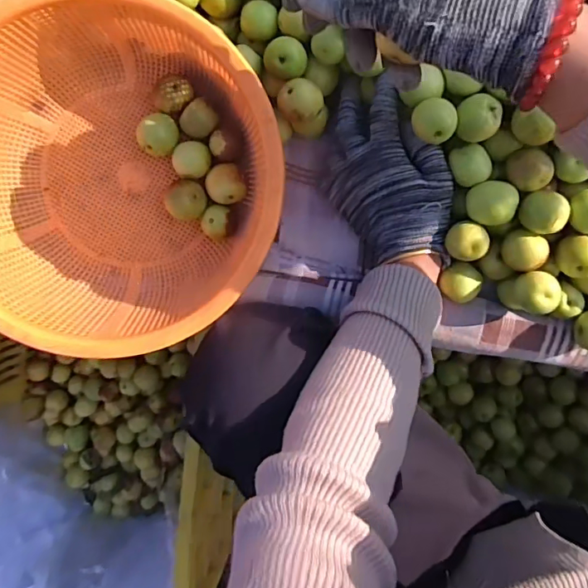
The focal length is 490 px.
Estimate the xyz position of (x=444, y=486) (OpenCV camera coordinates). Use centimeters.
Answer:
(12.6, 15.7, 42.9)

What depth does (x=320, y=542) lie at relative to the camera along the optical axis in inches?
10.19

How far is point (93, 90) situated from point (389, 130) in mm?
268

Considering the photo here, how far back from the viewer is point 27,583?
817 millimetres

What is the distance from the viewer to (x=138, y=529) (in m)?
0.906

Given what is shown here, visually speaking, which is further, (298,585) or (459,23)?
(298,585)

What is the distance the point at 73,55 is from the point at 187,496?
498mm

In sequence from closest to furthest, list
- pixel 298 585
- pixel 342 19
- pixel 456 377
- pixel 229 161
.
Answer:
pixel 342 19 → pixel 298 585 → pixel 229 161 → pixel 456 377

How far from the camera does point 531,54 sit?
0.634ft

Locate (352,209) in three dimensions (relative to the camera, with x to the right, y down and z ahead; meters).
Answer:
(0.050, -0.072, 0.404)

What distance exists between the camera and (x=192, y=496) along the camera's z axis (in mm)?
630

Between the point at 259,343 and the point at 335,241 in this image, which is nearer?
the point at 259,343

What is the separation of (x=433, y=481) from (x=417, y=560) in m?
0.057

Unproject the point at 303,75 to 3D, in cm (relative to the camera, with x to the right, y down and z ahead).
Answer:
(0.8, -17.5, 37.5)

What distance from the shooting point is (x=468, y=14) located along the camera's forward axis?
19.3cm

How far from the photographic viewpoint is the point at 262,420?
347 mm

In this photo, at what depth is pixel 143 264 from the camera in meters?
0.459

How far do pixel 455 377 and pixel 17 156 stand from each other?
0.576 m

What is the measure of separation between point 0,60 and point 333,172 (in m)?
0.270

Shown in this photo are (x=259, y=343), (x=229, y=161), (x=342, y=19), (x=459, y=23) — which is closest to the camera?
(x=459, y=23)

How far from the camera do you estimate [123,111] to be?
0.428m

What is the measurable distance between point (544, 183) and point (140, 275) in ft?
1.146

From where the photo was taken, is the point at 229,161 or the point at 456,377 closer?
the point at 229,161
